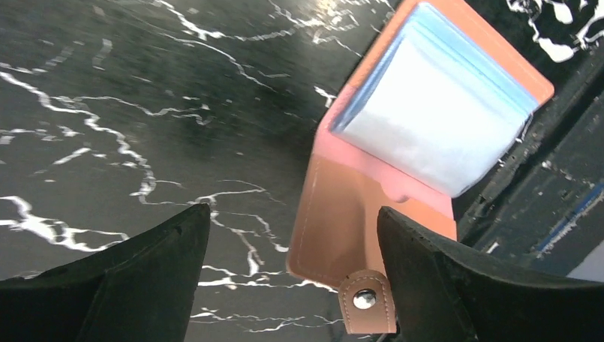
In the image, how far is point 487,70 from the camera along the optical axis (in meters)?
0.17

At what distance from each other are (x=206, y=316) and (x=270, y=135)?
0.472 feet

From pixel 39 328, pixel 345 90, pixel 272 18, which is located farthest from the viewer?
pixel 345 90

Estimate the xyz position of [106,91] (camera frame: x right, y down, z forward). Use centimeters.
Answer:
(-8.6, -3.5, 14.1)

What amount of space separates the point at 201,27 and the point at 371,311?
13.6 centimetres

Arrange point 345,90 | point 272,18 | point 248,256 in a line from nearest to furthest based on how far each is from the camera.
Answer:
point 272,18
point 345,90
point 248,256

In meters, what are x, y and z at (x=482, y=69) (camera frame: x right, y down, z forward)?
(0.092, -0.052, 0.166)

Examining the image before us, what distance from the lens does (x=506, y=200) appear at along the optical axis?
0.24 meters

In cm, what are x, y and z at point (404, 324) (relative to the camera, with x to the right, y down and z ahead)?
(3.5, 5.3, 11.2)

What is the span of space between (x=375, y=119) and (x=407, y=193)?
4.6 centimetres

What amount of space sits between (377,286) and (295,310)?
0.14 m

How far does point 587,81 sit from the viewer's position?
0.20m

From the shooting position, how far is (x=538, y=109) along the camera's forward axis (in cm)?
19.8

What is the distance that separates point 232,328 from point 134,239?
0.558 feet

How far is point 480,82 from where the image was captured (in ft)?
0.55

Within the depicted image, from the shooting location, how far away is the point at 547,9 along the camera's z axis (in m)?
0.17

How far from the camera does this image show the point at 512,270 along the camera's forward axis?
76 millimetres

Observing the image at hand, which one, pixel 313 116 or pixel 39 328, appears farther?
pixel 313 116

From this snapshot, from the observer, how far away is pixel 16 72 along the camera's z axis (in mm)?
130

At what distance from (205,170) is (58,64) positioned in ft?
0.25

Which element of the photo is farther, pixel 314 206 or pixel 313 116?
pixel 313 116

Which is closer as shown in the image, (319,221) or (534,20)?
(319,221)

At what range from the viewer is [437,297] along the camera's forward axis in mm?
86
